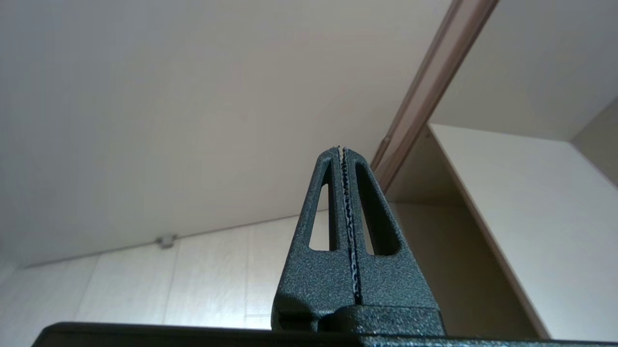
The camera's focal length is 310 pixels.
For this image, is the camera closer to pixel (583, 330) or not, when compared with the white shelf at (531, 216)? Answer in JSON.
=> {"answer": true}
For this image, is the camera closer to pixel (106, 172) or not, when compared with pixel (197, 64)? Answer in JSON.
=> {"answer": false}
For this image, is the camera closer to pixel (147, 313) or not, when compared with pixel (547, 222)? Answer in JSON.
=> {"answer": false}
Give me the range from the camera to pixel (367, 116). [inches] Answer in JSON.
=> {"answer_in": 29.5}
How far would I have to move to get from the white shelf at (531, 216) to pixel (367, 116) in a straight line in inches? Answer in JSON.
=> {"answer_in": 16.0}
